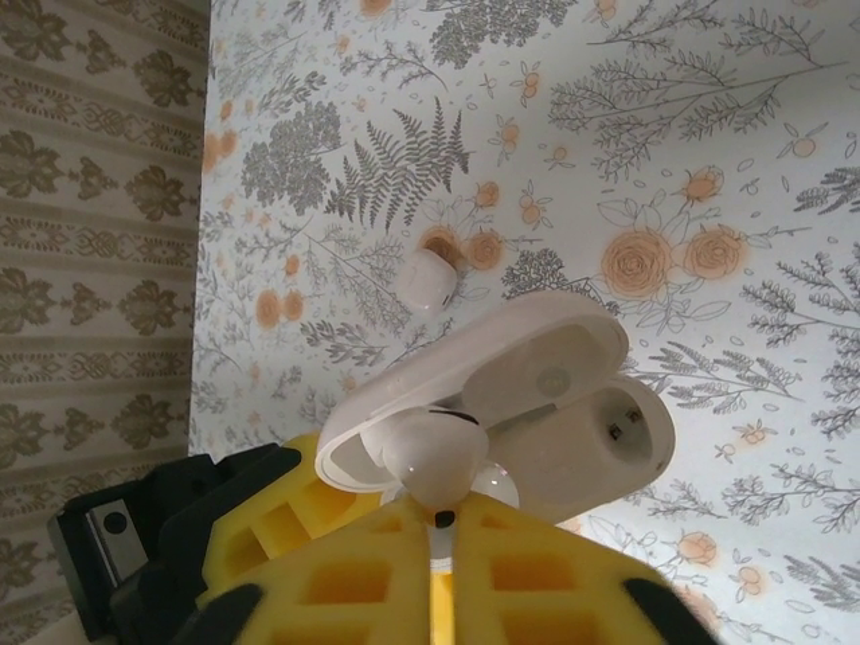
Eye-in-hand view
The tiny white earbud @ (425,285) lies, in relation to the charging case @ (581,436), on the left side of it in the image.
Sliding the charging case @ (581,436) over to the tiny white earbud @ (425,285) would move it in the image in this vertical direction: up.
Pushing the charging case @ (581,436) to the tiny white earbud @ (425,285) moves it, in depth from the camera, farther
